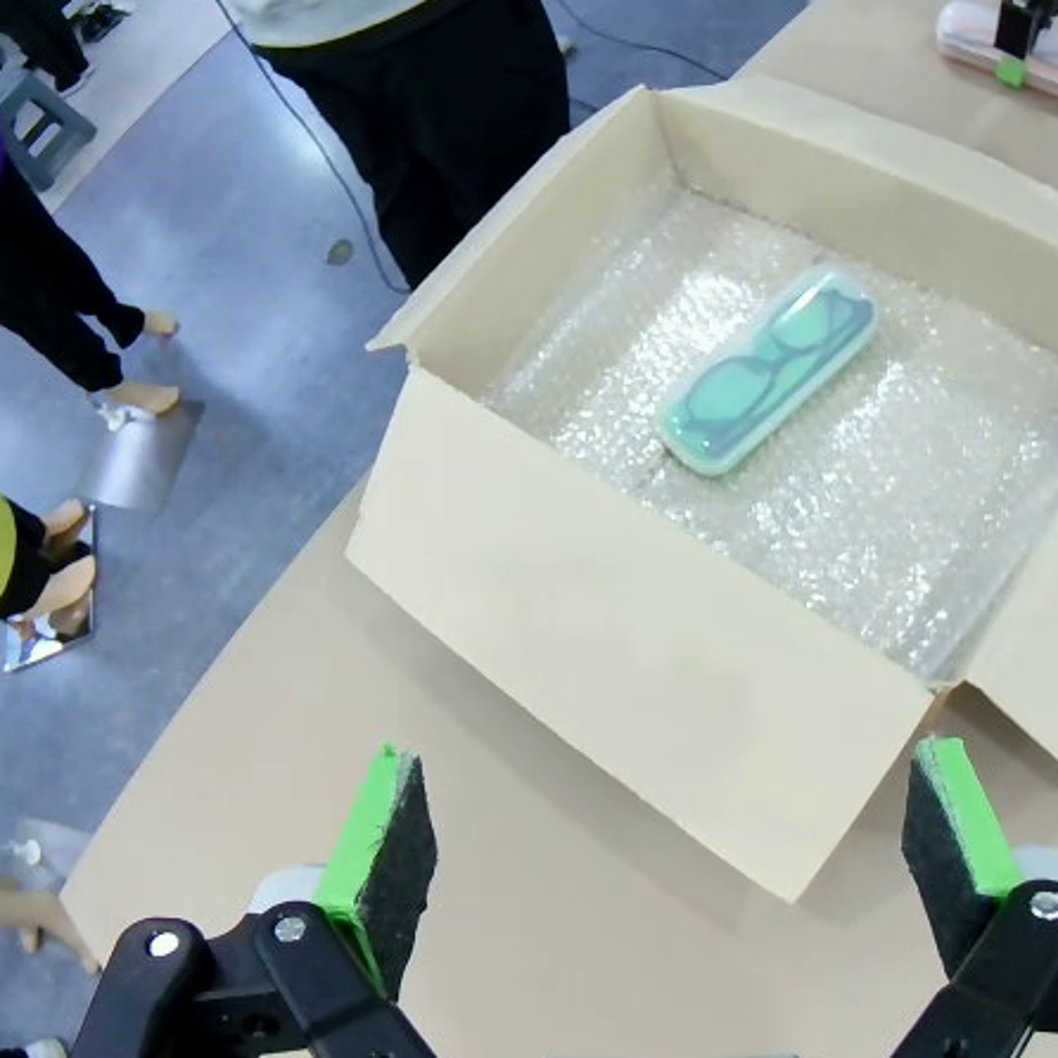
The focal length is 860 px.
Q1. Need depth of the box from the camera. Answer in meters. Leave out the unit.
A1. 0.414

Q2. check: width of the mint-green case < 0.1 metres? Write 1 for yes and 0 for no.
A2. 1

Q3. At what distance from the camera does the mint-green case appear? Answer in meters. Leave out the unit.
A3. 0.517

